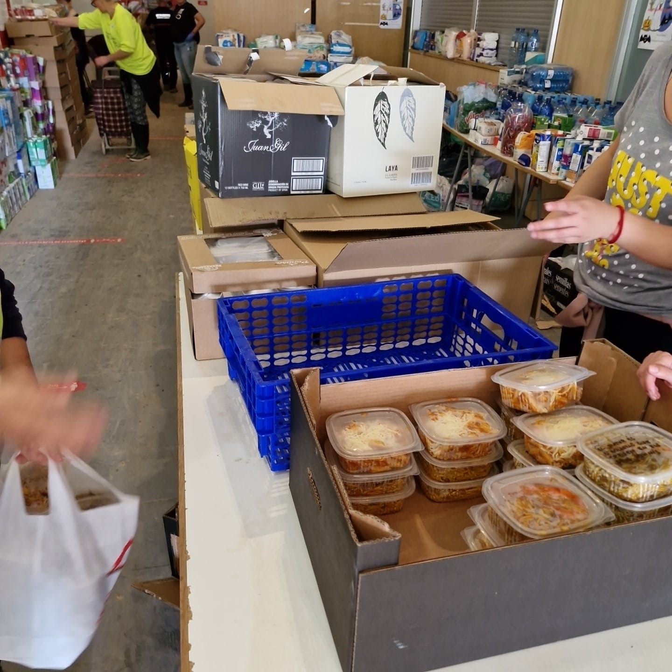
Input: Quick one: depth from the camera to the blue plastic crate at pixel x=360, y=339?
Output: Roughly 162.7 cm from the viewpoint.
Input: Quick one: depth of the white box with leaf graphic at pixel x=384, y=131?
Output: Roughly 183.7 cm from the viewpoint.
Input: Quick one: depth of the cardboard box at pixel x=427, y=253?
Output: Roughly 158.6 cm from the viewpoint.
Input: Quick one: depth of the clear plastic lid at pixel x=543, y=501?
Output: Roughly 116.0 cm from the viewpoint.
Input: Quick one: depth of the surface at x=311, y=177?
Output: Roughly 185.7 cm from the viewpoint.
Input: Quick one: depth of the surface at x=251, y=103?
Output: Roughly 170.4 cm from the viewpoint.
